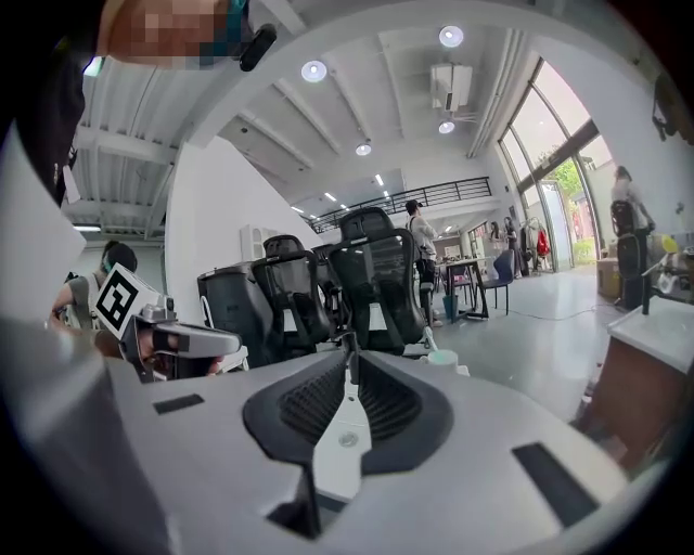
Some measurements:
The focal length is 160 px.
Operator: What's the depth of pixel (330, 288) in this frame in cm? Round it. Leave out the unit.
Robot: 168
Operator: Estimate depth: pixel (207, 311). (in cm) Round it. Leave out the unit.
Robot: 82
Operator: What distance is pixel (383, 125) from the camera at in cm? Round it. Leave out the unit.
Robot: 429
Operator: Is pixel (290, 265) more remote from the camera than pixel (228, 246)?
Robot: No.
Operator: Can you tell how far pixel (369, 283) is from the camera in cm? Round it. Leave out the unit.
Robot: 96
Operator: How distant is pixel (228, 246) from pixel (290, 265) in cm? Round it. Leave out the unit.
Robot: 192
